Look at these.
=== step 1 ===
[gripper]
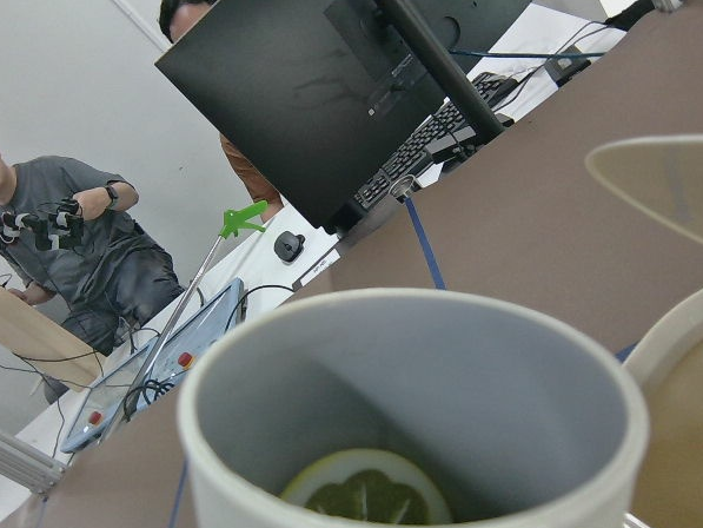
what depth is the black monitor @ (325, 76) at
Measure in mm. 753
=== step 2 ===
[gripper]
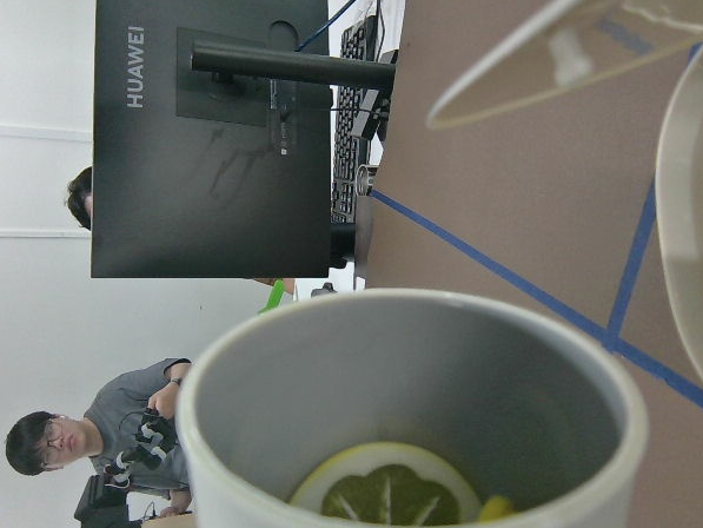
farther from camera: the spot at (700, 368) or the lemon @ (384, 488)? spot at (700, 368)
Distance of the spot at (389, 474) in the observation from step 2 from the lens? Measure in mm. 138
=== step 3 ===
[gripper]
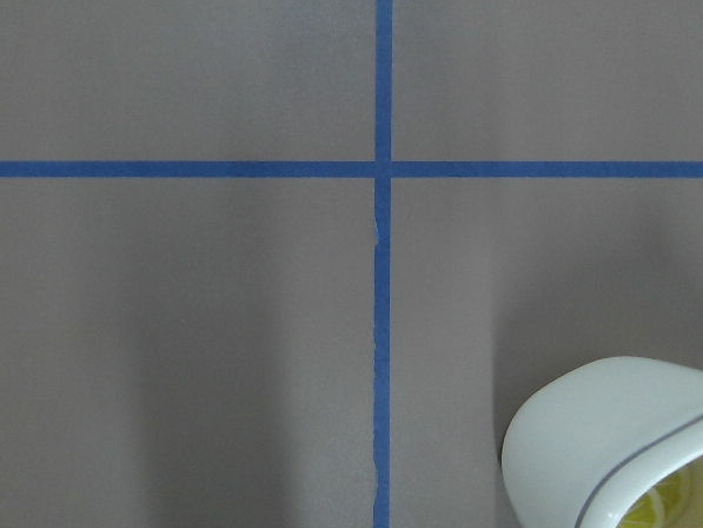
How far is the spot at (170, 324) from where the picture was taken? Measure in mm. 334
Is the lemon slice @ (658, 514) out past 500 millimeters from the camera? no
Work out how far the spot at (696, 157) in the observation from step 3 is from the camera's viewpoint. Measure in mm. 336
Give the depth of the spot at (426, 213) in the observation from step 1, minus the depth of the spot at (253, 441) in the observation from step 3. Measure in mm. 357
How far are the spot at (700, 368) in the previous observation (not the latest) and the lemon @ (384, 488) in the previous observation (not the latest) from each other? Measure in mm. 99
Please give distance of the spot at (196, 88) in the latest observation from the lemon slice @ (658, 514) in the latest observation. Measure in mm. 382
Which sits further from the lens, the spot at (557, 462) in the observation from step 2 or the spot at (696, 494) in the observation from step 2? spot at (696, 494) in the observation from step 2
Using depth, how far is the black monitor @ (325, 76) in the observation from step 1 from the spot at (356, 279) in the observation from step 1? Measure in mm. 288
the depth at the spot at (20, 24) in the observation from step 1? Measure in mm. 2281
